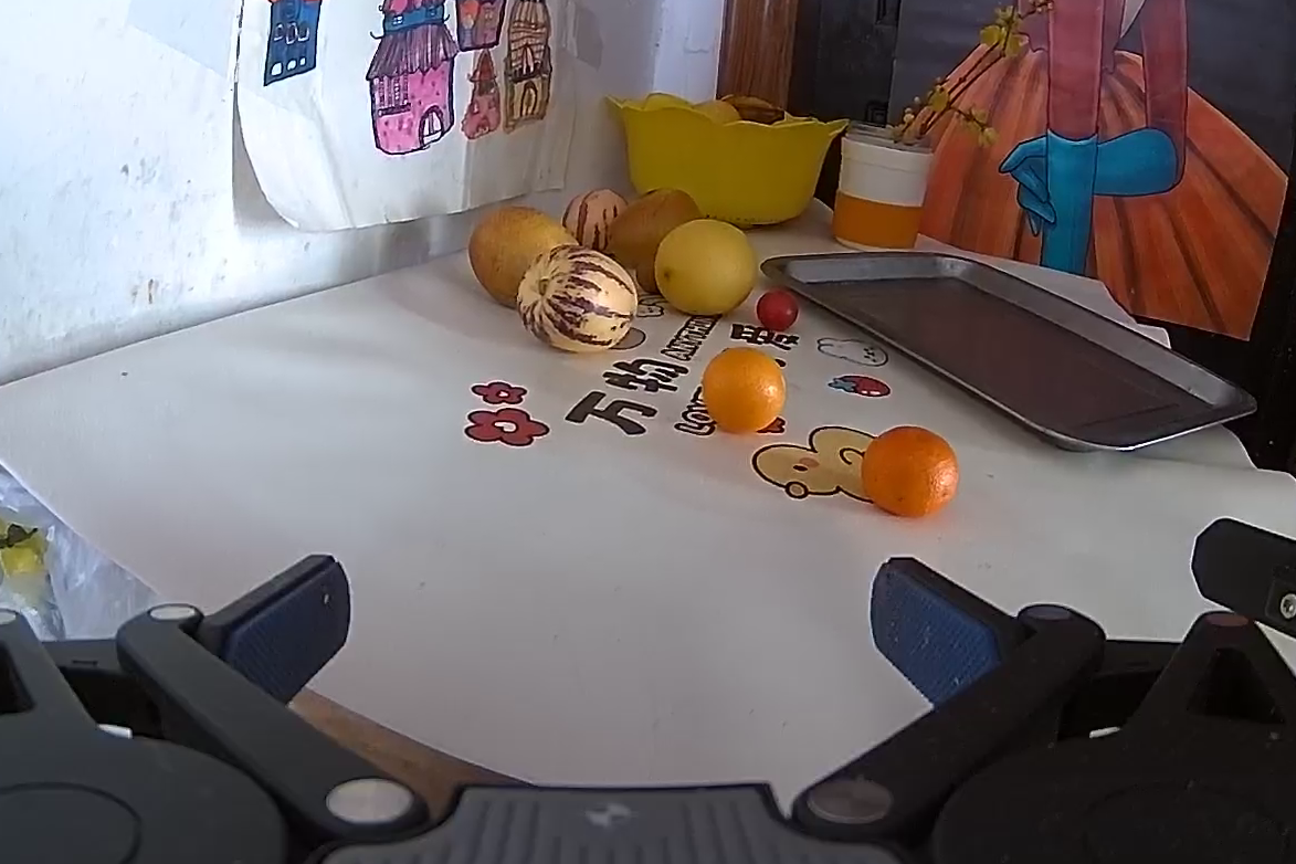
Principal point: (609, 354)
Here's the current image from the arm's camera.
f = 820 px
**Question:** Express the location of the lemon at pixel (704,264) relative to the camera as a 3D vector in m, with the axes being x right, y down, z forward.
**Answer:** (0.050, -0.055, 0.429)

